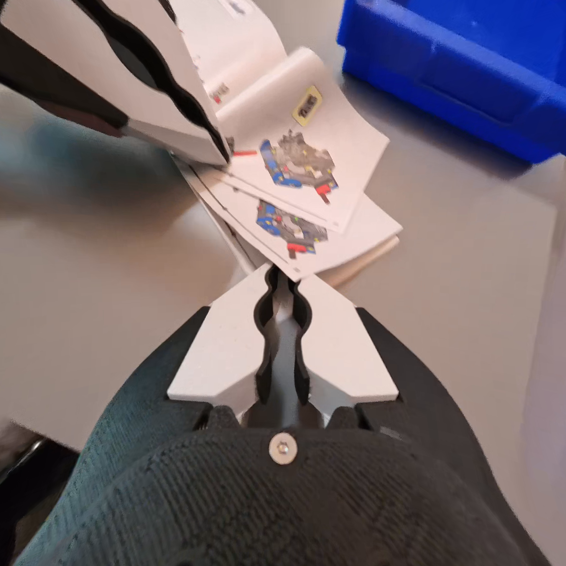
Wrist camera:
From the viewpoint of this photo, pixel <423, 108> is 7.8 in away.
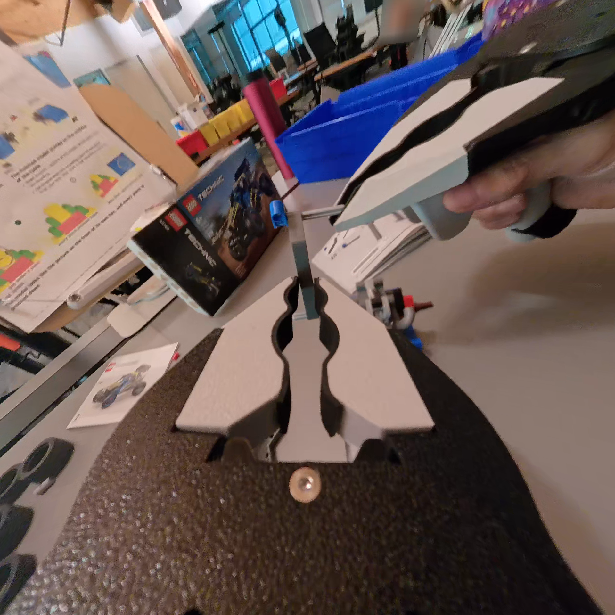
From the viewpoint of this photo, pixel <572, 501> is 5.0 in away.
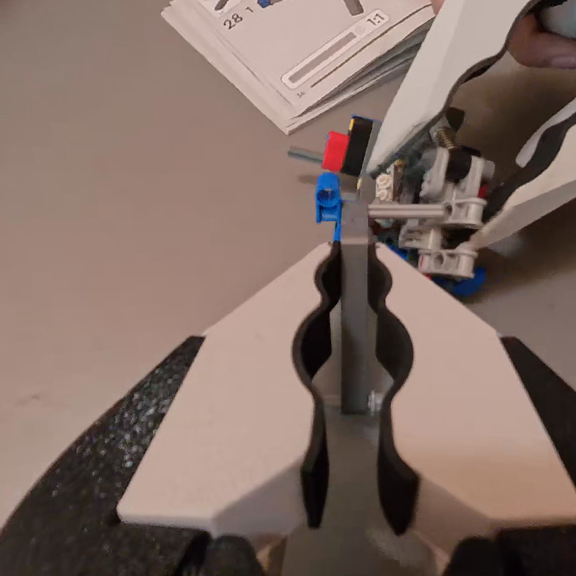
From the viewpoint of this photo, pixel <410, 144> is 5.5 in away.
